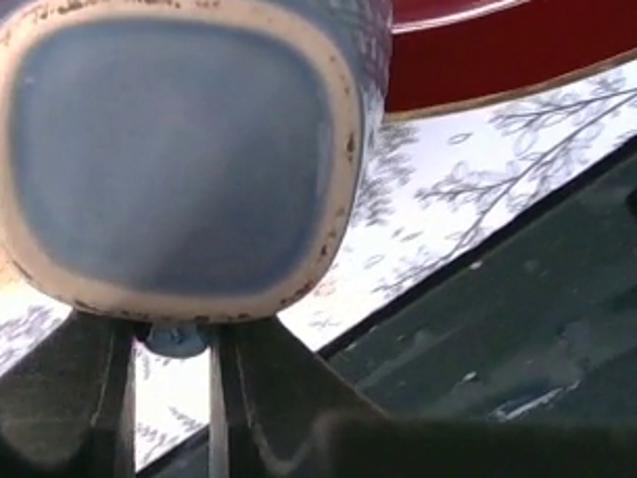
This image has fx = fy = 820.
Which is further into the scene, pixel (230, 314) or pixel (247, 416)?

Pixel (230, 314)

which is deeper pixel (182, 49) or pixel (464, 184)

Pixel (464, 184)

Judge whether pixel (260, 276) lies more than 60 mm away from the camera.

Yes

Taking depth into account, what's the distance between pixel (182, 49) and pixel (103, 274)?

About 30 mm

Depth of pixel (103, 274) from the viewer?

About 95 mm

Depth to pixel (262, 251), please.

About 96 mm

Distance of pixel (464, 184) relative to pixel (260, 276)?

About 157 mm

